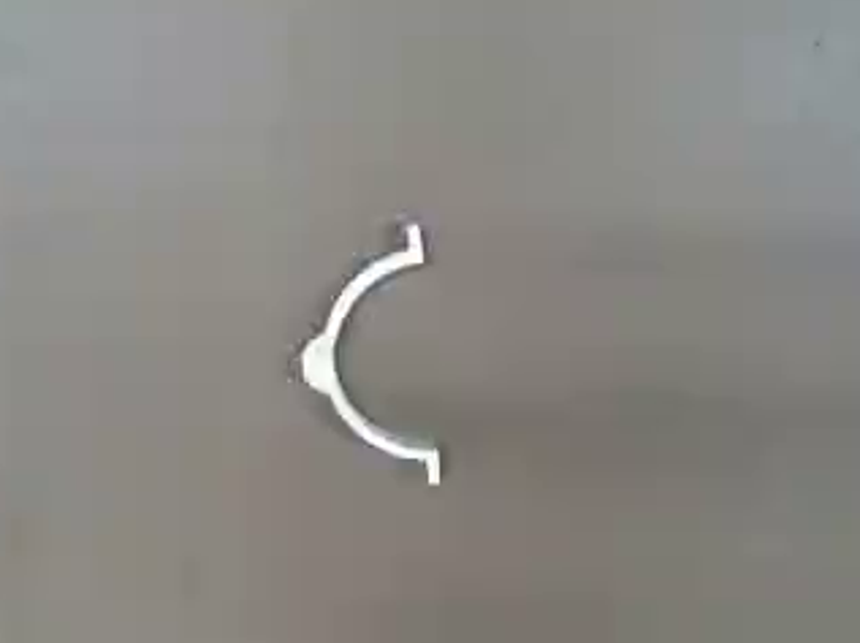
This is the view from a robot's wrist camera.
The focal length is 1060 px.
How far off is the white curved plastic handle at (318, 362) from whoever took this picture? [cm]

61.5

